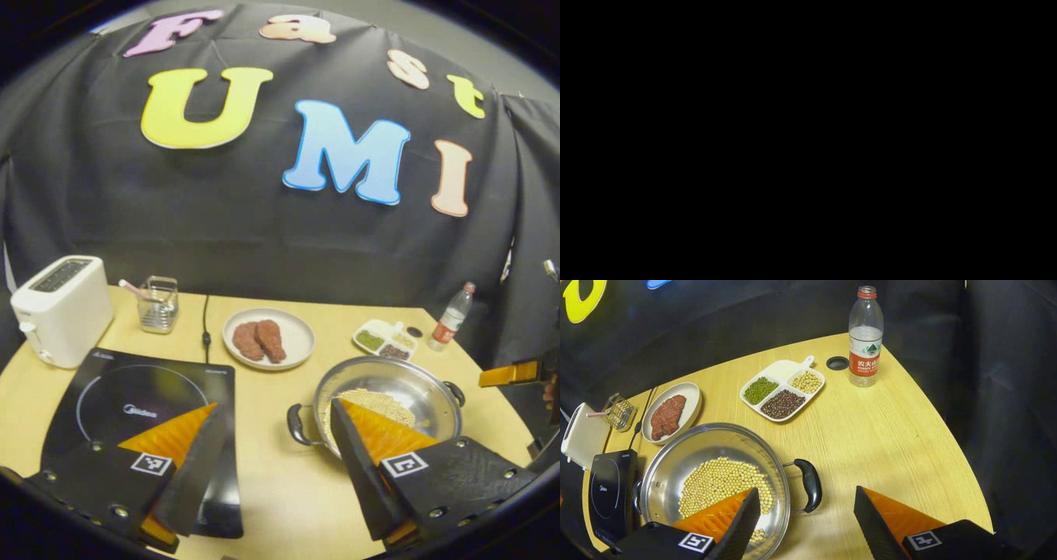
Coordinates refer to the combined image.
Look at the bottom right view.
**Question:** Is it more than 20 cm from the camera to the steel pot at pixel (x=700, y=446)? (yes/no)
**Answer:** Yes

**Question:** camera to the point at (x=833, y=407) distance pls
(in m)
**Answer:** About 0.379 m

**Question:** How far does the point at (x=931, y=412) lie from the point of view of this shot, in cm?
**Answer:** About 32.7 cm

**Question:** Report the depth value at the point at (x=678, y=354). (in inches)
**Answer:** About 19.4 in

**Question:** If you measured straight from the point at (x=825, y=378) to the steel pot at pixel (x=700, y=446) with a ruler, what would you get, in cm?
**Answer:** About 31.0 cm

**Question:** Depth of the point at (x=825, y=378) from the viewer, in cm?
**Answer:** About 43.9 cm

